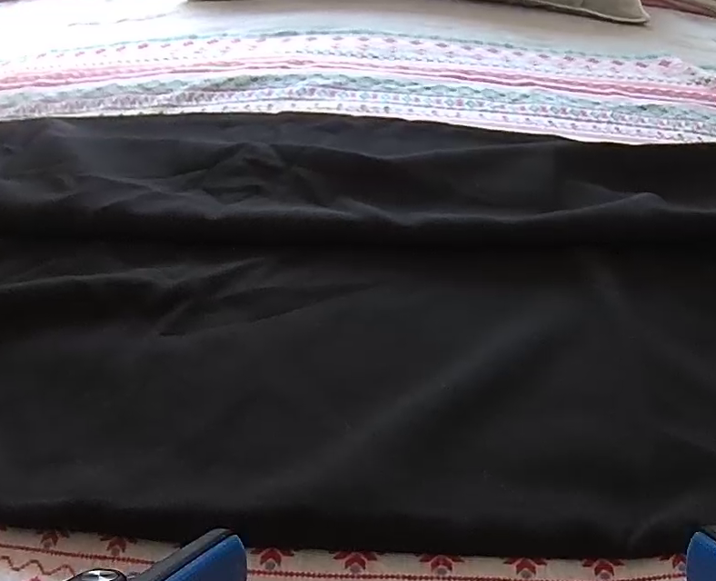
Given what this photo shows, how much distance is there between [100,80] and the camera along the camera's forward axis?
620mm

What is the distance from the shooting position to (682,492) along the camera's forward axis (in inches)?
8.46

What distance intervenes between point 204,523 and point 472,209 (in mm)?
235

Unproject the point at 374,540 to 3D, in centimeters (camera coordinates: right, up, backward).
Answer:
(0.4, -8.0, -20.9)

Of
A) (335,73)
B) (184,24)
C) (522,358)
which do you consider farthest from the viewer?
(184,24)

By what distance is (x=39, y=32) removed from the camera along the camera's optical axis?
33.62 inches

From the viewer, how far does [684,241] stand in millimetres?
344

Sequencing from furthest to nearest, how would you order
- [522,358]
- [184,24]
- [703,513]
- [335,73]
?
[184,24]
[335,73]
[522,358]
[703,513]

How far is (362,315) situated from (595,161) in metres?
0.211

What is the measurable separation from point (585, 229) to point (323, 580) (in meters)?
0.230

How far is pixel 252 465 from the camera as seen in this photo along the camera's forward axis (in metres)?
0.234

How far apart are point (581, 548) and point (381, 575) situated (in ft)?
0.219

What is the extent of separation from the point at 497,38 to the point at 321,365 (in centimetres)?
57.5

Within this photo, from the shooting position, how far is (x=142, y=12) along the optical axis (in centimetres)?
87.8

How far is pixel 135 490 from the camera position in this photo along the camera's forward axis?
226 mm

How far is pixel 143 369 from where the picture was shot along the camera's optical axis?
279 mm

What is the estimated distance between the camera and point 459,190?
1.291 feet

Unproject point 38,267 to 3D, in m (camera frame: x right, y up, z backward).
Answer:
(-0.178, 0.017, -0.347)

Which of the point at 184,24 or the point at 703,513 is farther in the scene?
the point at 184,24

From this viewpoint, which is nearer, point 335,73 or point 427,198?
point 427,198

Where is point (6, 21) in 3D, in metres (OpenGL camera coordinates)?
(-0.597, 0.456, -0.961)

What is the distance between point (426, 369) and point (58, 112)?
0.460 meters
